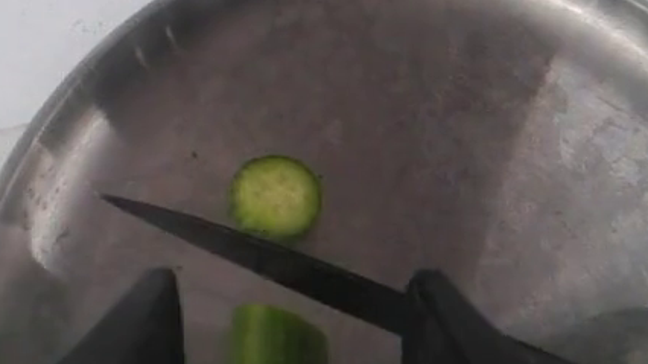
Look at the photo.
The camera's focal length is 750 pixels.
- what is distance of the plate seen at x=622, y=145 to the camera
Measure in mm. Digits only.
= 240
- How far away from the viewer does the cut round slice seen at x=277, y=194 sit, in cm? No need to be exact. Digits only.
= 20
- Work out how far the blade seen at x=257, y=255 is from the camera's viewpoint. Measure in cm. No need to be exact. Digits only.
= 21
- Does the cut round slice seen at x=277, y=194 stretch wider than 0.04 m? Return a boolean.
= False
